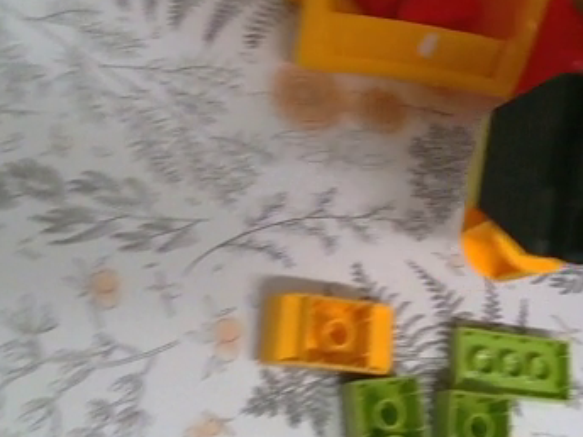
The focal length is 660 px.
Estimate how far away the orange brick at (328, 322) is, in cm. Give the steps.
True span: about 3.3 cm
Edges: (324, 368), (331, 296)
Span in pixels = sqrt((331 - 324)^2 + (368 - 296)^2) = 72 px
Distance from the camera = focal length * true span / span in pixels = 660 * 3.3 / 72 = 30.2 cm
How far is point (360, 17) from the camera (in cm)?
31.4
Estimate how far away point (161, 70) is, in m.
0.326
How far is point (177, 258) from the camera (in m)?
0.304
